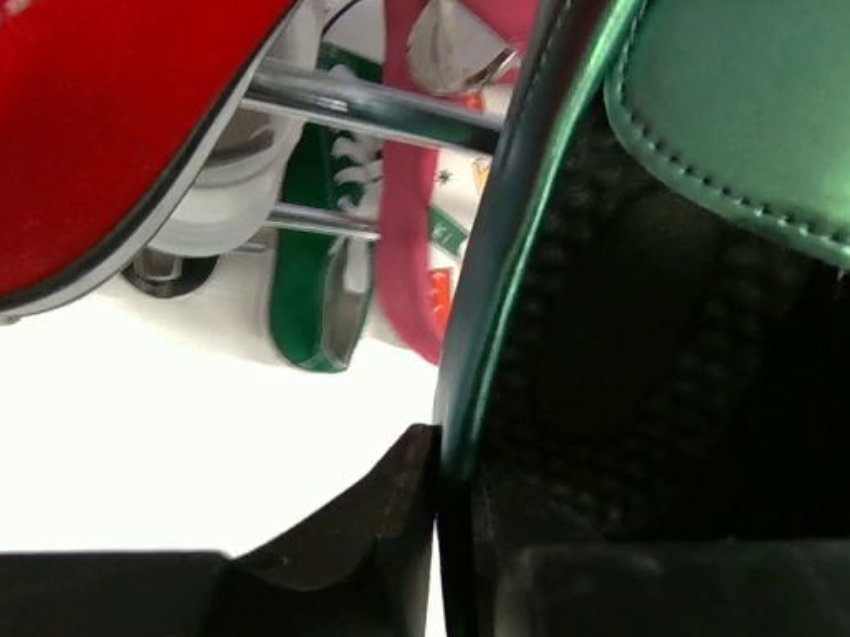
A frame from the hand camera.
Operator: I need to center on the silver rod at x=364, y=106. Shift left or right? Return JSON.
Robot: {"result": "left"}
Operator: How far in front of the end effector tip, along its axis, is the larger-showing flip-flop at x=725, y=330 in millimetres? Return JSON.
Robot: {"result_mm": 27}
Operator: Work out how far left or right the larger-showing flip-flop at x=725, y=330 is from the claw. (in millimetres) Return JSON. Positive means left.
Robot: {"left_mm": -68}
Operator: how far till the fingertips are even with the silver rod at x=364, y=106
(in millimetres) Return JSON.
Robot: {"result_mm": 54}
